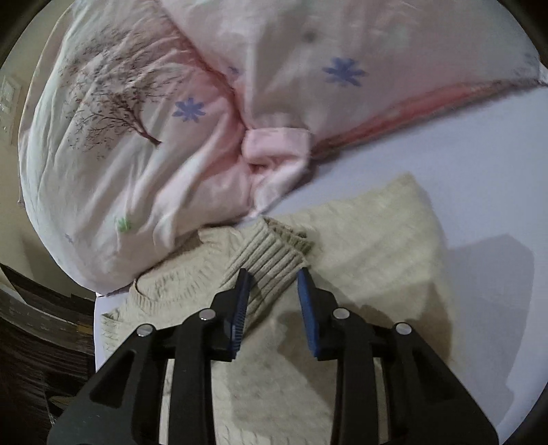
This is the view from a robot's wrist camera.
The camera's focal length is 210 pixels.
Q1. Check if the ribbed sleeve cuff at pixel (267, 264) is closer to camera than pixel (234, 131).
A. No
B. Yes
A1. B

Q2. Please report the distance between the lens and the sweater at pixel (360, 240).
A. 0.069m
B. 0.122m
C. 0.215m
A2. B

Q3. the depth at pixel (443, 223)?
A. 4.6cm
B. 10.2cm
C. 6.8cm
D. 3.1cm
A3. B

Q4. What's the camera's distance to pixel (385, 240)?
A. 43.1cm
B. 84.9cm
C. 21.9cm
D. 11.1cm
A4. D

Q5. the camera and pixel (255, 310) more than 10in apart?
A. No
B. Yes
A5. A

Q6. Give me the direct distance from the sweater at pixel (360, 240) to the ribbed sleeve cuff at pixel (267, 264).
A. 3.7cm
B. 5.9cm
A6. B

